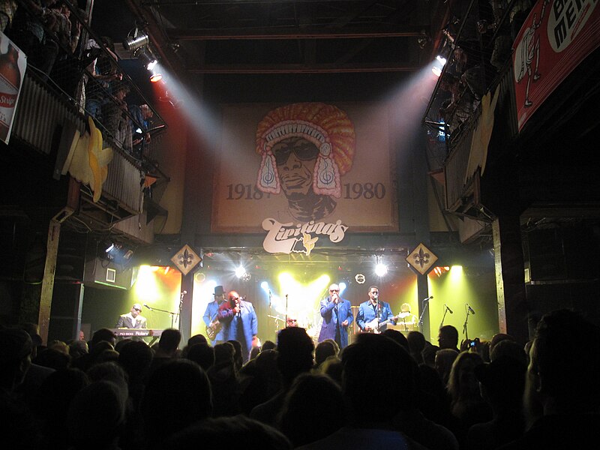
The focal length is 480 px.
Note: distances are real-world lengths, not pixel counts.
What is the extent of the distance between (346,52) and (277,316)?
12.6 m

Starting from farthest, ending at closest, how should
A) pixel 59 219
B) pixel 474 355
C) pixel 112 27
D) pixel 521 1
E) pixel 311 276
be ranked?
pixel 311 276, pixel 112 27, pixel 59 219, pixel 521 1, pixel 474 355

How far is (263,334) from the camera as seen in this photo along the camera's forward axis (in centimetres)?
2334

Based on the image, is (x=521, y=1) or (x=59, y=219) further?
(x=59, y=219)

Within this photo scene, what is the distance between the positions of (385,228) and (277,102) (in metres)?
5.62

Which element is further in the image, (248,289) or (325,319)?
(248,289)

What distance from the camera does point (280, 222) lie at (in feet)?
50.4

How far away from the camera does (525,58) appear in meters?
6.04

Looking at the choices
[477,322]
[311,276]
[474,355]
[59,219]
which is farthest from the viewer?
[311,276]

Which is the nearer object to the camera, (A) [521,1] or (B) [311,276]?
(A) [521,1]

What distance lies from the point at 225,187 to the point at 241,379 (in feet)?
37.3

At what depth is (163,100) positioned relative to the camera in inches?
647

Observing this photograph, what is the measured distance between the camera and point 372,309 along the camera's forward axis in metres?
14.4

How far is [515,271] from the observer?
8.14 m

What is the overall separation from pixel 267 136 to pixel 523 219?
8.53 metres

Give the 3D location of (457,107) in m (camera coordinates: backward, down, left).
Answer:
(-10.70, -2.63, -3.52)

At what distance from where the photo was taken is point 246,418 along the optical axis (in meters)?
1.26

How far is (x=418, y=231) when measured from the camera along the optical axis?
48.8 ft

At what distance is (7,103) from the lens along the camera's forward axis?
6254 mm

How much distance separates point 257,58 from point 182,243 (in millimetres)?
7205

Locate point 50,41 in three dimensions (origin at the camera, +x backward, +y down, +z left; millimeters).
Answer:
(-8406, -3223, 4383)

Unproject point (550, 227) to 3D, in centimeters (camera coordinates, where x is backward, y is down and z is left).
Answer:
(-1168, 6, -613)

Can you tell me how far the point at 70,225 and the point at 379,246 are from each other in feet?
28.9
